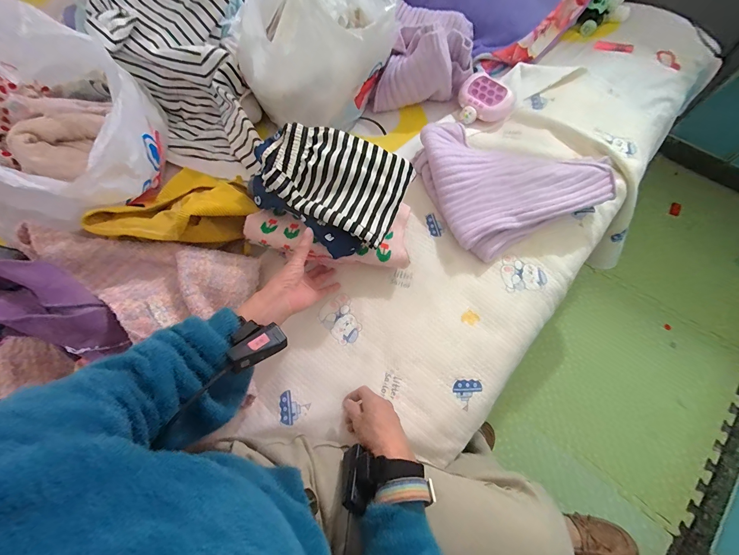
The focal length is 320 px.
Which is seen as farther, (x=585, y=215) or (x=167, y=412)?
(x=585, y=215)

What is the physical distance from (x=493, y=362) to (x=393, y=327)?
18.0 centimetres

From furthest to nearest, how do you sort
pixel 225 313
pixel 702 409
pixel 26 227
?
1. pixel 702 409
2. pixel 26 227
3. pixel 225 313

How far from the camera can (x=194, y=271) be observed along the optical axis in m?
0.497

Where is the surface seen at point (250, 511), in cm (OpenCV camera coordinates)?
(-8.3, 16.3, 22.6)

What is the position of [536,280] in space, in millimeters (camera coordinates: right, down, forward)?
(304, 5, 588)

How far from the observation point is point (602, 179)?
56.9 cm

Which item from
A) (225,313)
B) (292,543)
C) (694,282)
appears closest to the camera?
(292,543)

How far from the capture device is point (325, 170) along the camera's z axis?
490 mm

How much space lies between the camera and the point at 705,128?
3.417 ft

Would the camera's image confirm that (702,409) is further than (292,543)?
Yes

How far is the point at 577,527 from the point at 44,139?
1.189m

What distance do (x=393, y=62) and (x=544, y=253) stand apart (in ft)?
1.610

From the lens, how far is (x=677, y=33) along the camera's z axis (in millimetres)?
708

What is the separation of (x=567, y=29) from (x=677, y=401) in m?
1.025

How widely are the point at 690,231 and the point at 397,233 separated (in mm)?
1152

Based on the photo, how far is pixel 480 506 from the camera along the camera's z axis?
37.2 centimetres

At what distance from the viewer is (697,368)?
0.932m

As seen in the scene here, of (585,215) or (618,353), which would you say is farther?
(618,353)

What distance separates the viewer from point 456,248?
59.8cm

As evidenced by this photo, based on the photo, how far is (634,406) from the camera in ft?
3.086

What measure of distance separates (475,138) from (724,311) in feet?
3.240

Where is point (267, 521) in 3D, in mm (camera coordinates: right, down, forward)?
(-72, 173, 230)
